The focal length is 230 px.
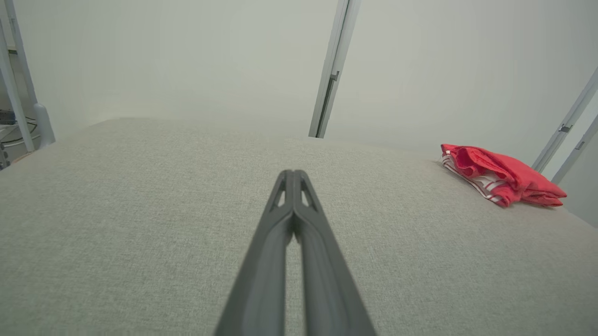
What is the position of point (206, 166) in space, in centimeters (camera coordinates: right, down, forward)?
(-14.7, 1.1, 36.0)

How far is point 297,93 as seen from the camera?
0.845m

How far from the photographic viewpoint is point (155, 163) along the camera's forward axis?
0.345 m

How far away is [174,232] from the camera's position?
0.799 feet

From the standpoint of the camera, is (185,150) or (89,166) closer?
(89,166)

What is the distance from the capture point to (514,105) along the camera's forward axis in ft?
3.019

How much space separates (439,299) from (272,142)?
1.240ft

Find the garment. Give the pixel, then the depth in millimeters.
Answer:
(502, 177), 419 millimeters

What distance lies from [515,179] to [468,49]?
632mm

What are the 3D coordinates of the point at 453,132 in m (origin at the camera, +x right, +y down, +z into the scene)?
(0.654, -0.113, 0.963)

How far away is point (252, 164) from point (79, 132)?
1.143 ft

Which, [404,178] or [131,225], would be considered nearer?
[131,225]

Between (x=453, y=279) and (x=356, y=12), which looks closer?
(x=453, y=279)

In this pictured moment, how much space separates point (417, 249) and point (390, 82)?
28.35 inches

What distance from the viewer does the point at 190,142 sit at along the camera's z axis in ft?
1.406

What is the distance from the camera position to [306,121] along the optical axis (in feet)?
2.943

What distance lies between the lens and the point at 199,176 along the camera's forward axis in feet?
1.095

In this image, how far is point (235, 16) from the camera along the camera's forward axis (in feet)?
2.343
